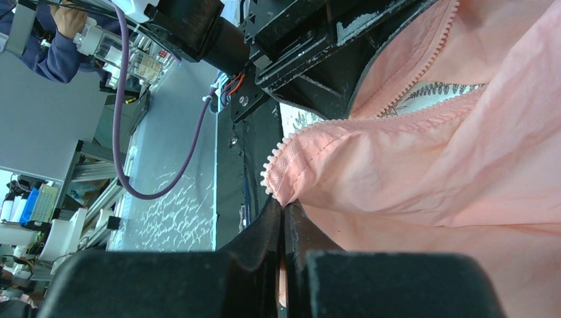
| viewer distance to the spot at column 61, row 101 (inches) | 82.4 |
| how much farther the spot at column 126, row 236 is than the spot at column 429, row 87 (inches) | 14.8 |
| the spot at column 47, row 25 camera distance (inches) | 46.4 |
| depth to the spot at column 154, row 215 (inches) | 20.3 |
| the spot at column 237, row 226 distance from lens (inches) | 12.7 |
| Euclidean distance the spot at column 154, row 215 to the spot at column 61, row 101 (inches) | 83.6 |
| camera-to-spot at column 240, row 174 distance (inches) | 13.9 |
